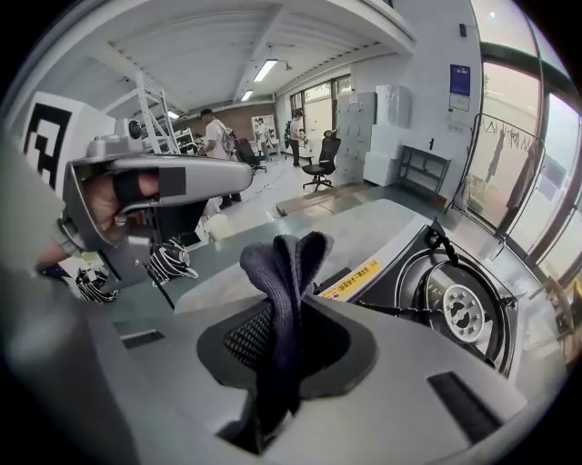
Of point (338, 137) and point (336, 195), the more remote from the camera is point (338, 137).
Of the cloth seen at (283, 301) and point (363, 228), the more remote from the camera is point (363, 228).
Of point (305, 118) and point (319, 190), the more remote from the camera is point (305, 118).
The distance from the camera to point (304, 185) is 2.75 metres.
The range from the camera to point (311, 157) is 2.60 metres.
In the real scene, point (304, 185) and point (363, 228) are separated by 2.61 metres, point to point.
